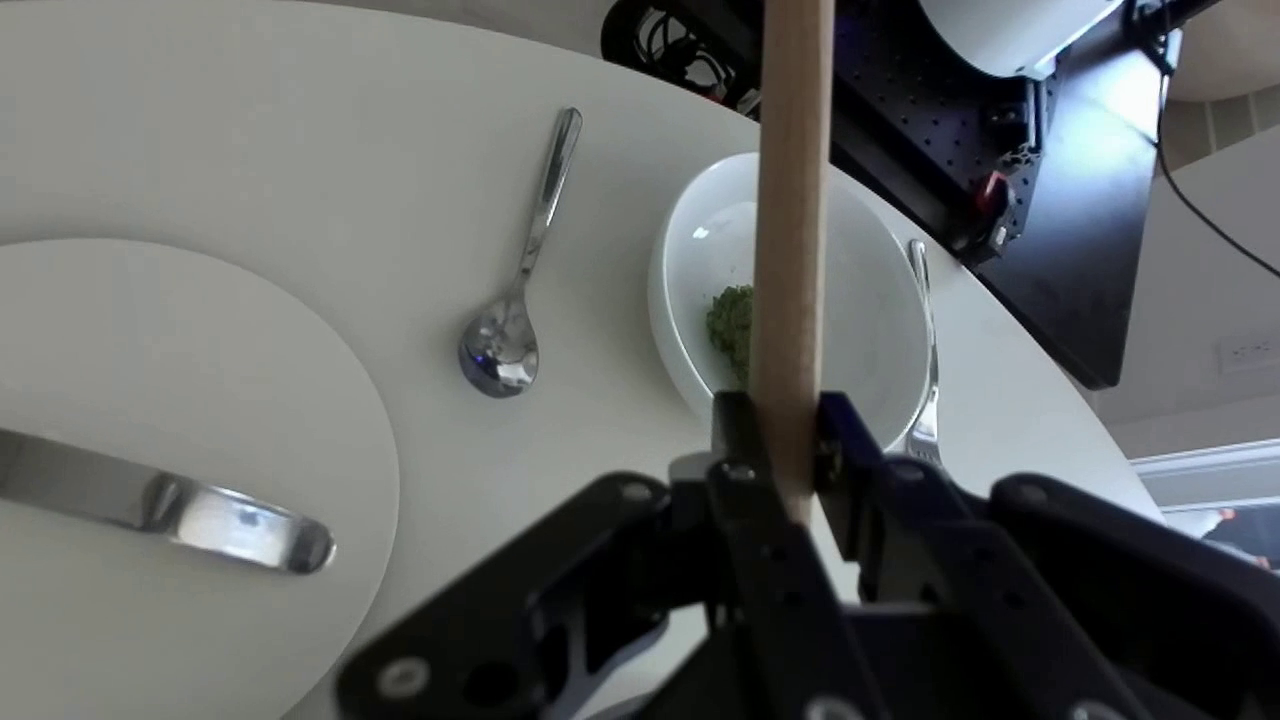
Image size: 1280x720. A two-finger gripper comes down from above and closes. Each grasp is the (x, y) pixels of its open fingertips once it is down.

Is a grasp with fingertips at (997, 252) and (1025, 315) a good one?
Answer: No

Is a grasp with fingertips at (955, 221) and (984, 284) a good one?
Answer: Yes

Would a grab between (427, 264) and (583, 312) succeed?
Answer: No

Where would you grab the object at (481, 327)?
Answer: [[437, 333], [550, 357]]

